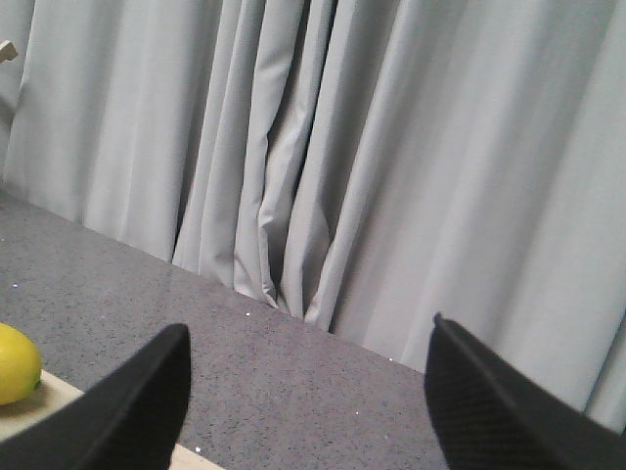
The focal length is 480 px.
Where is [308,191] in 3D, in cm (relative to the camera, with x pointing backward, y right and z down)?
(-66.7, -1.1, -4.6)

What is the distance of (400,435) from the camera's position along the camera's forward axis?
1.761 ft

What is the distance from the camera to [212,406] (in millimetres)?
502

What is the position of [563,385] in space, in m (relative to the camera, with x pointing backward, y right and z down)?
(-0.611, 0.313, 0.203)

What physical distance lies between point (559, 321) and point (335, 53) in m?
0.444

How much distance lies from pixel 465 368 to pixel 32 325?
1.923ft

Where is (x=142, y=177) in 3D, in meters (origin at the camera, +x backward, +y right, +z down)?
(-0.782, -0.283, -0.076)

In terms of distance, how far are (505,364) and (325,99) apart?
581mm

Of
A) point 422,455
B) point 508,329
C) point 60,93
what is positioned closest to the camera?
point 422,455

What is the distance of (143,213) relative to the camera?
2.620 feet

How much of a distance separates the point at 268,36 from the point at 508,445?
0.651 m

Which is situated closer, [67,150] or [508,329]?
[508,329]

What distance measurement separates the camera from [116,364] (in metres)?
0.525

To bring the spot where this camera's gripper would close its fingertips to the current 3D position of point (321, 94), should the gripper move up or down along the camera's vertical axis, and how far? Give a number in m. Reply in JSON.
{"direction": "up", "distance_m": 0.205}

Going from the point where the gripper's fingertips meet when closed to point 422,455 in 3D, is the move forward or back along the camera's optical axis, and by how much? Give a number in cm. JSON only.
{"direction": "forward", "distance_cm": 39.7}

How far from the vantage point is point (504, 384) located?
0.084 meters

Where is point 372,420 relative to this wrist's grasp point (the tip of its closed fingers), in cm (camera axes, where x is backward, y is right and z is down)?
(-43.1, 6.3, 19.1)

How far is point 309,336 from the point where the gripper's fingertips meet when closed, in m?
0.586

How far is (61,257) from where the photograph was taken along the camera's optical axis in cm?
72.3

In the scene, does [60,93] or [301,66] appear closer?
[301,66]

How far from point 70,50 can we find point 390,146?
543mm

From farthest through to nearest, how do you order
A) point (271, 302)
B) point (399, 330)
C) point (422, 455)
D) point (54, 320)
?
point (271, 302), point (399, 330), point (54, 320), point (422, 455)

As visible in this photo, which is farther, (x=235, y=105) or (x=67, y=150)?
(x=67, y=150)

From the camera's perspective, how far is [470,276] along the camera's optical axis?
635 millimetres

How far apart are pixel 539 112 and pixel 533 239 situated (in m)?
0.160

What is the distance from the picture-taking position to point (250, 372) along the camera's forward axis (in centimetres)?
57.4

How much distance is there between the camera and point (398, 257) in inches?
27.13
